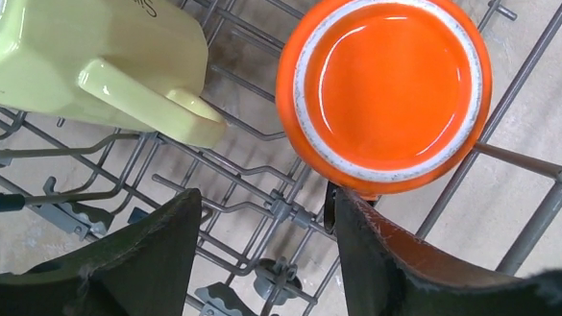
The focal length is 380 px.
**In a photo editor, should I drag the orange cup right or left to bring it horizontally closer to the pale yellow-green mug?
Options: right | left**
left

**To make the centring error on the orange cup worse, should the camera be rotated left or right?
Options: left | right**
left

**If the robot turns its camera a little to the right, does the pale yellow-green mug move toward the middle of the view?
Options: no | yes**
no

